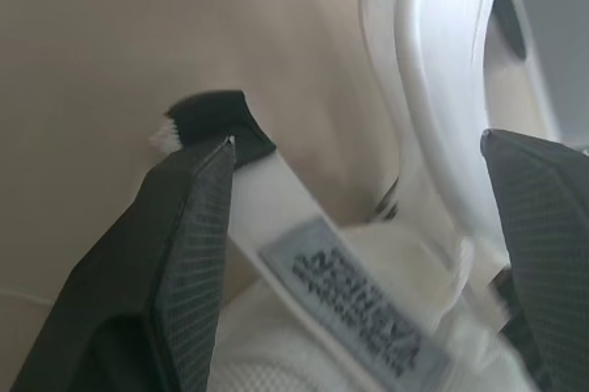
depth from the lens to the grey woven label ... 9.3 centimeters
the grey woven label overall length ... 3.7 centimeters
